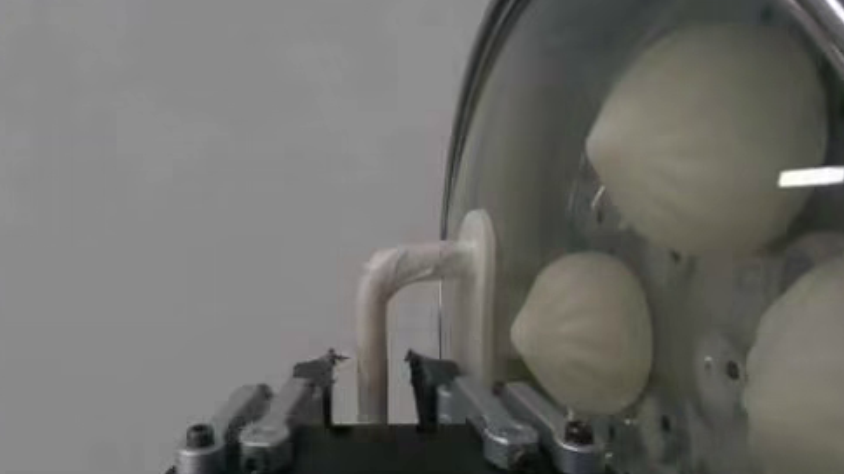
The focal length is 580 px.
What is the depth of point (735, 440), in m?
0.19
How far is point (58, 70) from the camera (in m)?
0.48
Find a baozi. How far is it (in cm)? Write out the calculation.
Location: (581, 340)
Edges: (537, 279), (644, 386)
Span in the image = sqrt((644 - 537)^2 + (386 - 279)^2) = 151 px
Real span: about 6.3 cm
Depth = focal length * real span / span in the image = 580 * 6.3 / 151 = 24.2 cm
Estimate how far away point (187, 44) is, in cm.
48.5
